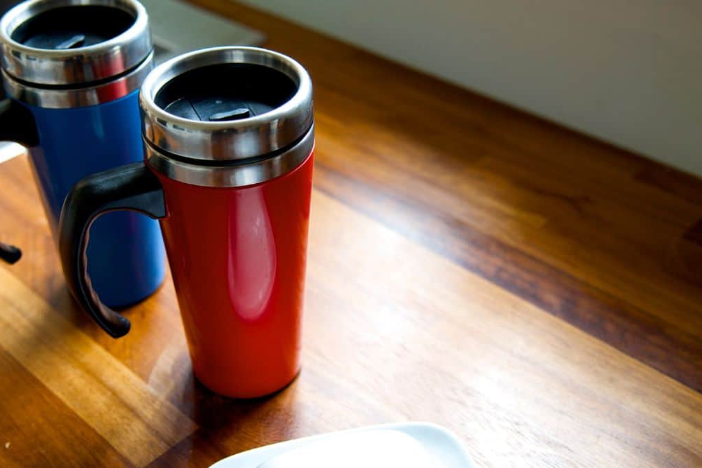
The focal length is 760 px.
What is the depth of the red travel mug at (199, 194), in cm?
44.6
